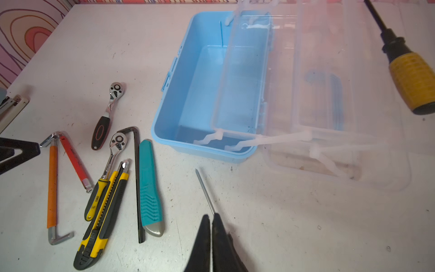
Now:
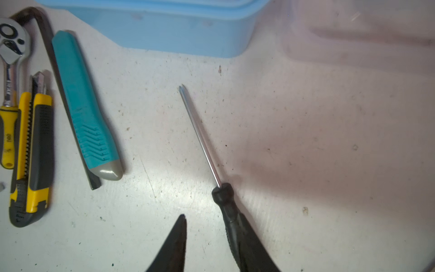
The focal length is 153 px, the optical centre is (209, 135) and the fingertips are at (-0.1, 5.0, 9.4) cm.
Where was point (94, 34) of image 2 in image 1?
[161, 142]
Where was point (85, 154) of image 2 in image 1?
[143, 214]
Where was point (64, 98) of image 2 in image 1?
[137, 176]
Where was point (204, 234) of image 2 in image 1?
out of view
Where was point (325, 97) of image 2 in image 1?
[294, 191]
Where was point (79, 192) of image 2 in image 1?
[127, 245]
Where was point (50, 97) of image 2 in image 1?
[128, 174]
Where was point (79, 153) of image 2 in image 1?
[137, 214]
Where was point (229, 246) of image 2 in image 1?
out of view
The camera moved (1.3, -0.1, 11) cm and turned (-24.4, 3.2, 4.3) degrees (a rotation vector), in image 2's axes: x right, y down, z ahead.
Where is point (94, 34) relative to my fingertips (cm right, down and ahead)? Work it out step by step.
In image 1: (161, 142)
Lens distortion: small
Without the rotation = (161, 142) rotated by (24.4, -3.2, -4.3) degrees = (146, 78)
Parallax in x = 146 − 94 = 52 px
Pixels from centre = 146 − 209 = -63 px
Depth = (focal length × move right − pixels from centre × move ahead) ÷ parallax = (153 × 1.3 − (-63) × 11) ÷ 52 = (198.9 − (-693)) ÷ 52 = 891.9 ÷ 52 = 17.2 cm
Right of the camera ≈ -12.9 cm
Down from the camera ≈ -10.7 cm
From the fingertips = (right, down, depth) − fingertips = (-12.9, -10.7, 17.2) − (-0.1, 5.0, 9.4) = (-12.8, -15.7, 7.8) cm
Is that point where the fingertips would close? no
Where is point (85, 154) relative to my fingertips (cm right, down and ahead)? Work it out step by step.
In image 1: (143, 214)
Lens distortion: small
Without the rotation = (143, 214) rotated by (24.4, -3.2, -4.3) degrees = (144, 148)
Parallax in x = 144 − 85 = 59 px
Pixels from centre = 144 − 209 = -65 px
Depth = (focal length × move right − pixels from centre × move ahead) ÷ parallax = (153 × 1.3 − (-65) × 11) ÷ 59 = (198.9 − (-715)) ÷ 59 = 913.9 ÷ 59 = 15.5 cm
Right of the camera ≈ -12.5 cm
Down from the camera ≈ 1.7 cm
From the fingertips = (right, down, depth) − fingertips = (-12.5, 1.7, 15.5) − (-0.1, 5.0, 9.4) = (-12.4, -3.3, 6.1) cm
Is that point where the fingertips would close? no
